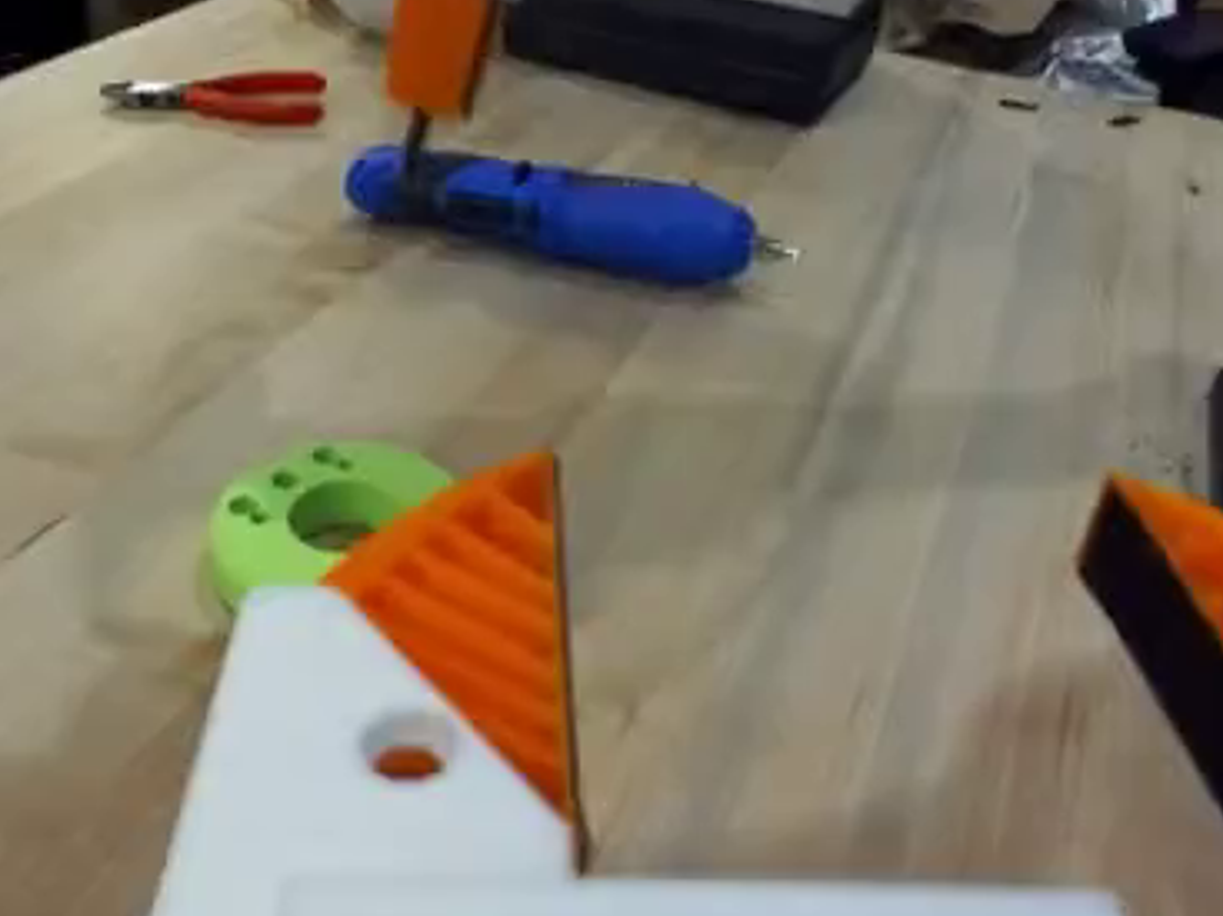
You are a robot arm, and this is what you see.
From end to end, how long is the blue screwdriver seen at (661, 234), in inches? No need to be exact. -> Maybe 9 in.
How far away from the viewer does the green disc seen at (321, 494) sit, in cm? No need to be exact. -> Depth: 41 cm.
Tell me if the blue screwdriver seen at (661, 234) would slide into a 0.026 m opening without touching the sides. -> No
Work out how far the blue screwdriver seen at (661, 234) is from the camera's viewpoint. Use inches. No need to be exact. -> 22 in from the camera.
